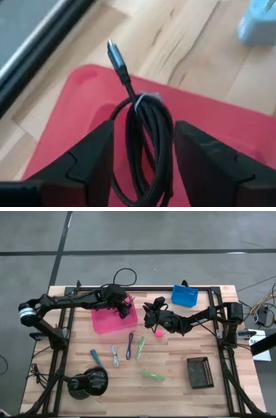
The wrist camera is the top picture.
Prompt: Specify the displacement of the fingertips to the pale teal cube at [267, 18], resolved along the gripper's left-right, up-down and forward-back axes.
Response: 11.8 cm right, then 3.9 cm up, then 13.0 cm forward.

